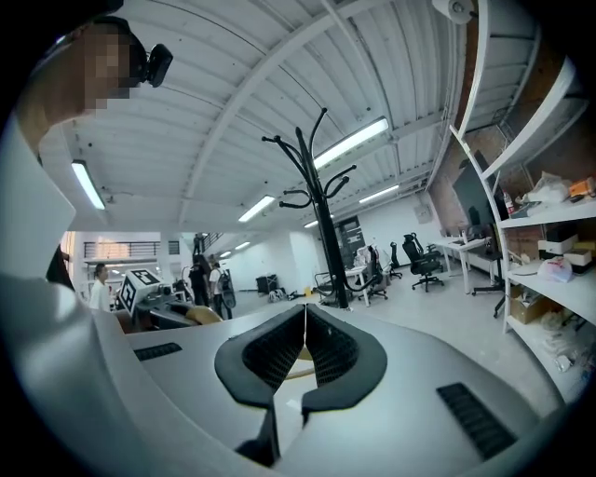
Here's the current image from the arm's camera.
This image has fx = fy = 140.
Question: Estimate depth: the rack at column 322, row 214. Use meters. Use a full sentence.
Answer: The photo places the rack at column 322, row 214 at a depth of 0.47 m.

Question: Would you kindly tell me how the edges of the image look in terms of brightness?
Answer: The corners of the image are dark, fading to black around a circular fisheye view.

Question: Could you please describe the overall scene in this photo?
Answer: This is a wide, fisheye view of a bright indoor workspace with a white ceiling, desks, office chairs and white shelves holding assorted items. A black coat stand rises near the middle, behind the dark jaws of a gripper in the foreground. A person wearing something on their head is close by at the upper left, and other people are standing farther back.

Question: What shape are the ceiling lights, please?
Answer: Long, narrow rectangles.

Question: What's the distance between pixel column 226, row 174 and the rack at column 322, row 214, in meters? Use a full sentence.
Answer: Measured in 3D, the distance from pixel column 226, row 174 to the rack at column 322, row 214 is 2.44 m.

